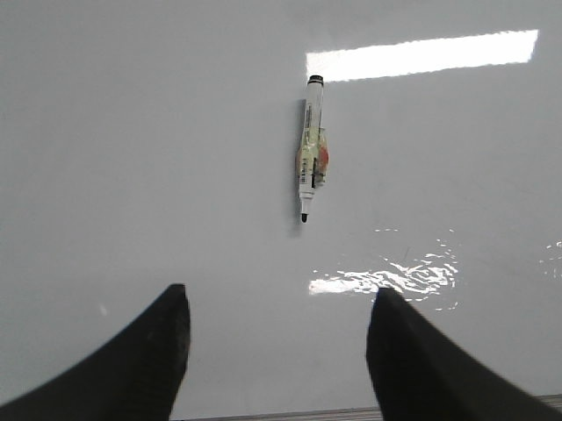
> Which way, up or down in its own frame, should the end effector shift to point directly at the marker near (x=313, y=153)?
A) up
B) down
B
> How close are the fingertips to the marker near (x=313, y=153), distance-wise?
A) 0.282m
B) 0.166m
A
